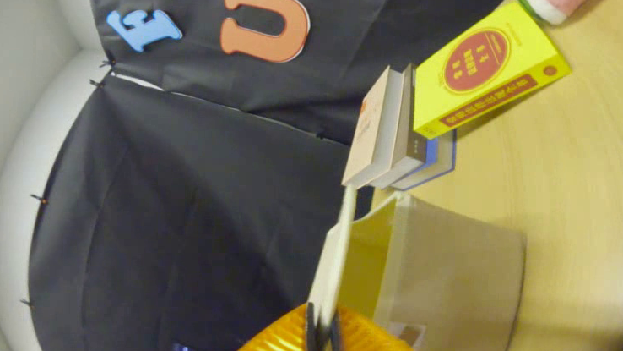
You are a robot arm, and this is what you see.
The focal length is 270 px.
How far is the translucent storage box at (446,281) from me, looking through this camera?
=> 15.7 cm
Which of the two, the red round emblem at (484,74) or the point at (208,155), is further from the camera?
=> The point at (208,155)
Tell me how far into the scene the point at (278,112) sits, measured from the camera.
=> 108.4 cm
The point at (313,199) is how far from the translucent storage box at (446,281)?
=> 89.0 cm
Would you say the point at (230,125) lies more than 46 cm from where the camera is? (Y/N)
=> Y
